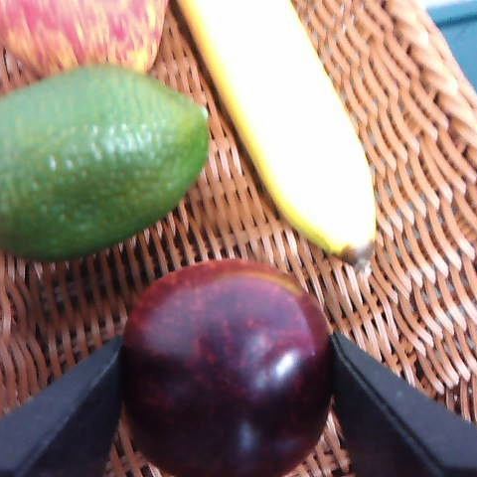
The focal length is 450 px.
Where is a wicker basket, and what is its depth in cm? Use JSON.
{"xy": [461, 247], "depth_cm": 15.1}
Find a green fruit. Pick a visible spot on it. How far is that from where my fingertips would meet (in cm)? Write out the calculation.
Where the fingertips would meet: pixel (232, 347), depth ~ 12.3 cm
Green fruit: pixel (78, 160), depth ~ 13.4 cm
Forward = object depth - fingertip depth = 13.4 - 12.3 = 1.1 cm
Right of the fingertips ~ -4.6 cm
Down from the fingertips ~ -5.3 cm
Total distance = sqrt(forward**2 + right**2 + down**2) = sqrt(1.1**2 + (-4.6)**2 + (-5.3)**2) = 7.1 cm
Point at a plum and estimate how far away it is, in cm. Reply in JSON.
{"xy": [227, 367], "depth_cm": 9.8}
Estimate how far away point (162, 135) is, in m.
0.144
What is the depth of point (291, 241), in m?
0.184
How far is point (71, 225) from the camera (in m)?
0.139
